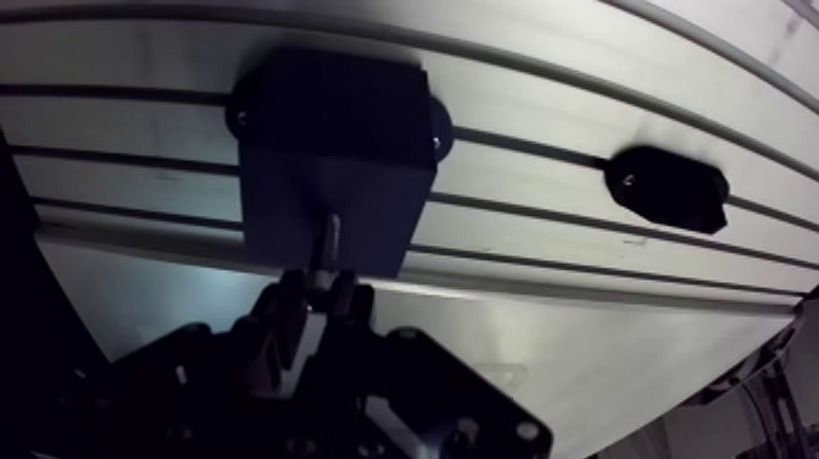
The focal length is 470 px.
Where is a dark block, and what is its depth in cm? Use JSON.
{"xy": [336, 149], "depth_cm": 16.9}
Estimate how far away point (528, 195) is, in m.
0.286
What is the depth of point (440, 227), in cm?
30.6
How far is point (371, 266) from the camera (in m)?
0.216
